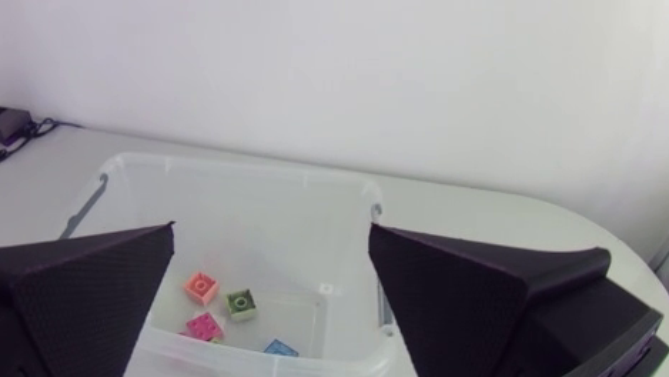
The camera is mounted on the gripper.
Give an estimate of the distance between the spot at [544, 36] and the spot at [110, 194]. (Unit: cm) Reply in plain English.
~67.0 centimetres
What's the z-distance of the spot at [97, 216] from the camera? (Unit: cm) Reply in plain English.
About 26.4 centimetres.
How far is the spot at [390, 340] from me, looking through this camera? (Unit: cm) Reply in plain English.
Roughly 19.3 centimetres.
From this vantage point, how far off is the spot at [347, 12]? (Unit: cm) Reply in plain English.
45.3 centimetres or so.
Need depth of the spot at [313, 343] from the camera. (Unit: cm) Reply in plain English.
Somewhere near 35.3 centimetres.
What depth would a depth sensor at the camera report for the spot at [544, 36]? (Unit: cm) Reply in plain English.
It's 42.5 centimetres away.
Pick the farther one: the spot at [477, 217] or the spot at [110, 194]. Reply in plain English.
That would be the spot at [477, 217].
